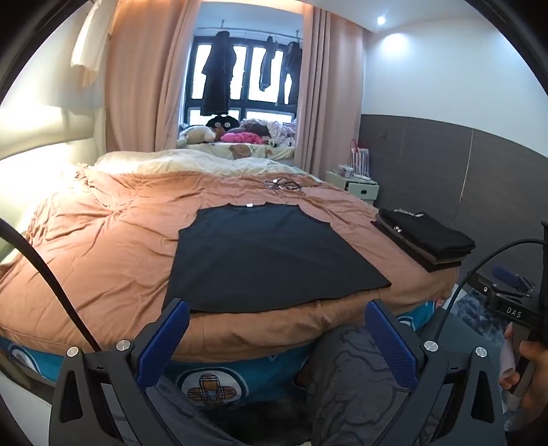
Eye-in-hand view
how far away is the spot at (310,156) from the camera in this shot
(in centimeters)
~186.8 centimeters

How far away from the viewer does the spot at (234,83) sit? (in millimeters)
~2065 millimeters

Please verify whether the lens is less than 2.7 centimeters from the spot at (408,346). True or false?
false

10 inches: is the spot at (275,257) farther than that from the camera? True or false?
true

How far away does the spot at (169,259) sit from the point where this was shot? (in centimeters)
~45.4 centimeters

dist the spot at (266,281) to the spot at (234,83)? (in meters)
~2.636 meters

